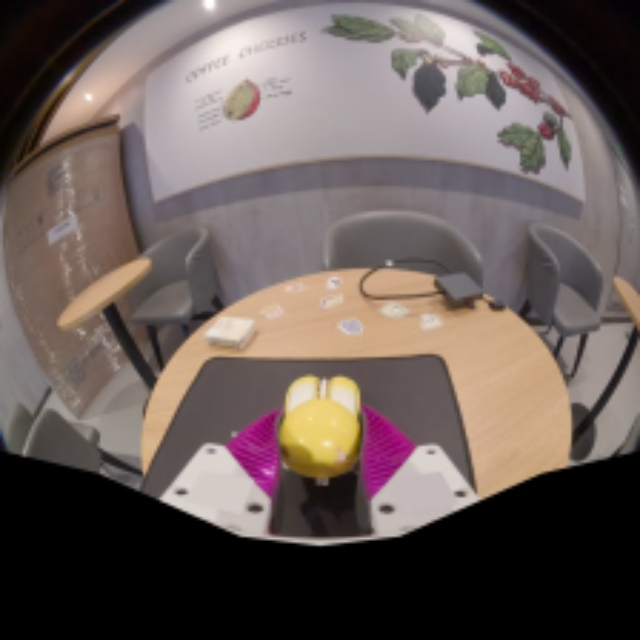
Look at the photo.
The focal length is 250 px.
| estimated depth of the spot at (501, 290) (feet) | 4.4 |
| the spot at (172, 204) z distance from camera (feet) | 4.5 |
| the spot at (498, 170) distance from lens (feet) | 2.9 |
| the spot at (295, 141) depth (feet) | 3.4 |
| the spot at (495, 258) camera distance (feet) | 4.0 |
